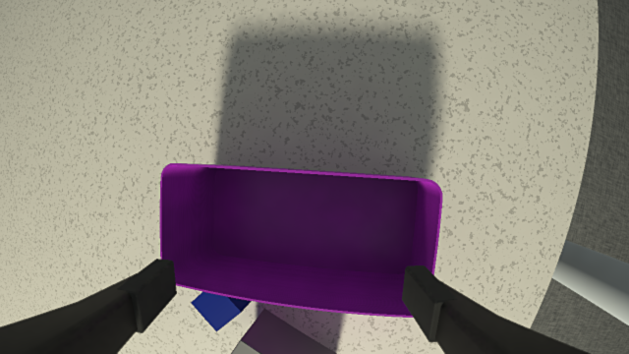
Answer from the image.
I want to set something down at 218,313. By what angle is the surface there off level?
~0 deg
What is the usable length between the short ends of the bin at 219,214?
~19.2 cm
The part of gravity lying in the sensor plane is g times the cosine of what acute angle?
~81 deg
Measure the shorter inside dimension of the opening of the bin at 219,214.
~8.9 cm
